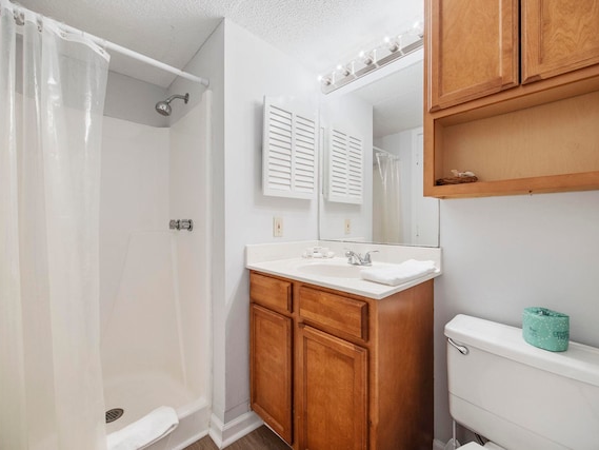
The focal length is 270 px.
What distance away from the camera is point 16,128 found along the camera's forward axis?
100 centimetres

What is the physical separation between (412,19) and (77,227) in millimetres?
1859

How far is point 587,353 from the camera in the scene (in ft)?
2.76

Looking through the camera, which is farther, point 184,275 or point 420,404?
point 184,275

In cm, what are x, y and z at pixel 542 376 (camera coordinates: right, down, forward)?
(77, 48, 83)

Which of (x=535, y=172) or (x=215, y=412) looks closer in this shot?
(x=535, y=172)

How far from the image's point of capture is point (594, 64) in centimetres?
74

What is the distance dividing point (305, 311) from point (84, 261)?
2.99ft

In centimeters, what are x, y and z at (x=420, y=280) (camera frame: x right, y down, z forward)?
(51, 24, 111)

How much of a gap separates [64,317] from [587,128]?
200cm

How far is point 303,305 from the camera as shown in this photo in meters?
1.18

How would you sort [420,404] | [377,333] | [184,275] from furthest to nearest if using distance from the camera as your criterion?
[184,275] > [420,404] > [377,333]

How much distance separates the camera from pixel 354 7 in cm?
135

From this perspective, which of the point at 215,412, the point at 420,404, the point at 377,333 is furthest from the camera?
the point at 215,412

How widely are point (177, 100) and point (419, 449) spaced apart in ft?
8.36

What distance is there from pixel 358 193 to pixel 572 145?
3.22 ft

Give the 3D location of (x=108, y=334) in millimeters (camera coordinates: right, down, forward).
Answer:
(-1306, 754, 1866)

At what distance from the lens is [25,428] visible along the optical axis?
975 mm

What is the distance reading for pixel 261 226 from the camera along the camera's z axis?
1592 mm

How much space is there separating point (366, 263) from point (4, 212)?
59.0 inches

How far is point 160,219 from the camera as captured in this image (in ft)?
6.99

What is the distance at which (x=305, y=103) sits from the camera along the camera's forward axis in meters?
1.78
